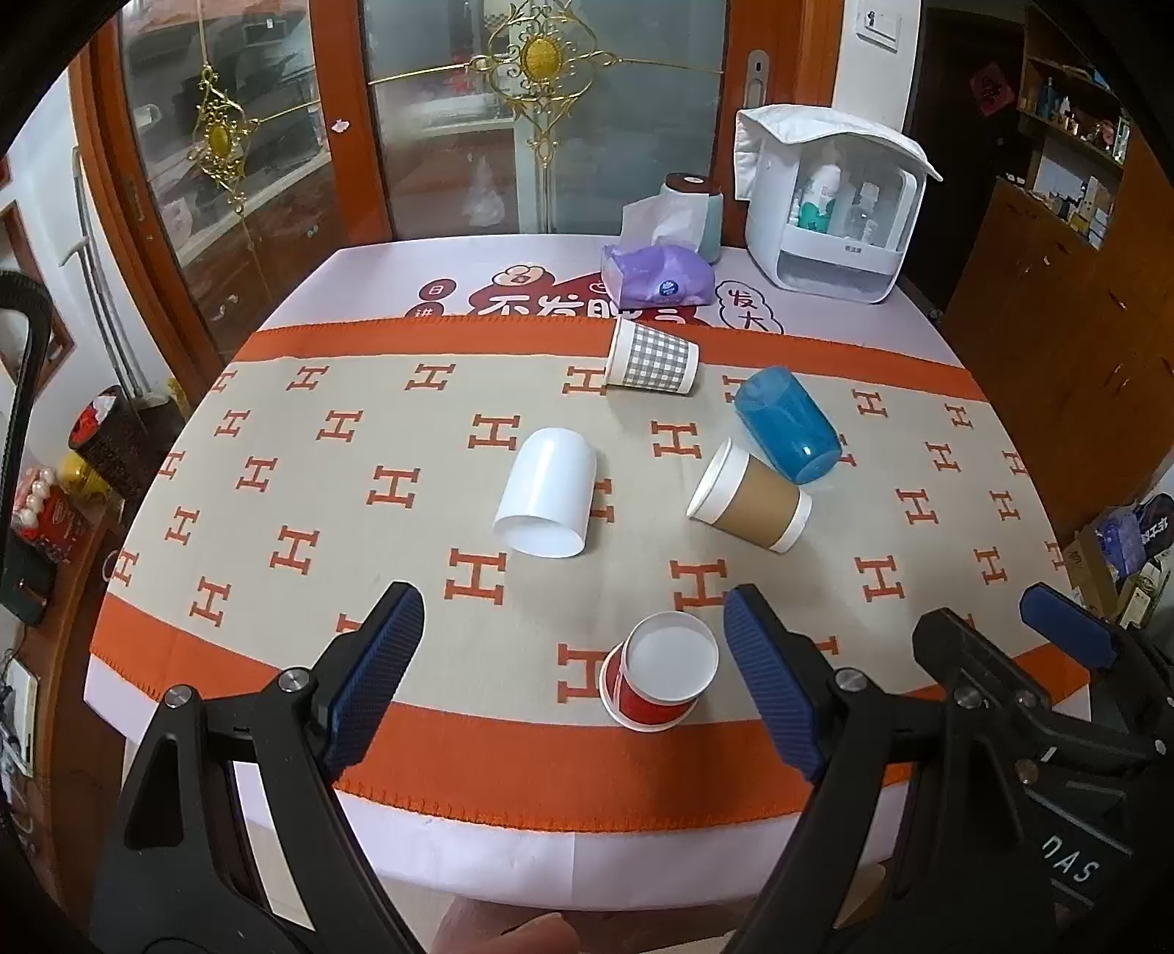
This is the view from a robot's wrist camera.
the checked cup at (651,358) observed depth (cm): 43.4
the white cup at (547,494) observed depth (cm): 32.6
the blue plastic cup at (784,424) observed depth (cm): 38.8
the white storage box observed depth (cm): 53.3
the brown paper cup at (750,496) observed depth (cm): 32.2
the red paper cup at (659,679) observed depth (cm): 22.5
